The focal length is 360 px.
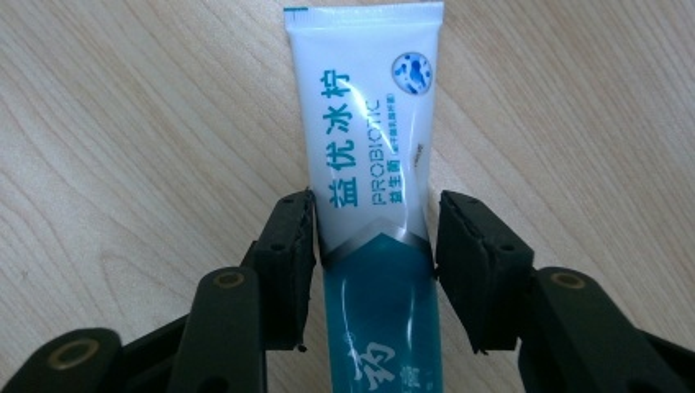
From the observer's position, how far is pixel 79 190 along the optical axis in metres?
0.112

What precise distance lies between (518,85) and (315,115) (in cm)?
6.7

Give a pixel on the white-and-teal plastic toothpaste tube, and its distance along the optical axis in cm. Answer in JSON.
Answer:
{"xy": [369, 140], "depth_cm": 9.6}

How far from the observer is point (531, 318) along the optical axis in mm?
65

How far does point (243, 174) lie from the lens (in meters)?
0.113

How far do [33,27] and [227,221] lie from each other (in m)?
0.083

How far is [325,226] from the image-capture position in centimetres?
8.6

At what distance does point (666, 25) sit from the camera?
114mm

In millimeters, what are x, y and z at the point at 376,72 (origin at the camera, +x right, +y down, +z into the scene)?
(8, -34, 98)

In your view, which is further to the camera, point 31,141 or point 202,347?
point 31,141

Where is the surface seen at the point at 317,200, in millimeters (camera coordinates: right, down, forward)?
(-7, 1, 87)

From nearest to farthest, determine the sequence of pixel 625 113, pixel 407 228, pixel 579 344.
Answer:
pixel 579 344 < pixel 407 228 < pixel 625 113

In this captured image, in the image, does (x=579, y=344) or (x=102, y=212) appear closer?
(x=579, y=344)

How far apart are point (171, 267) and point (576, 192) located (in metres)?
0.135

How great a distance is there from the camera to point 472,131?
115 mm

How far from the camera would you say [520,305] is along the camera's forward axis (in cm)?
6.8

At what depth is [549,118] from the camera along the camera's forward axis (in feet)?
0.377

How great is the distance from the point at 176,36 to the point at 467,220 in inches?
3.98
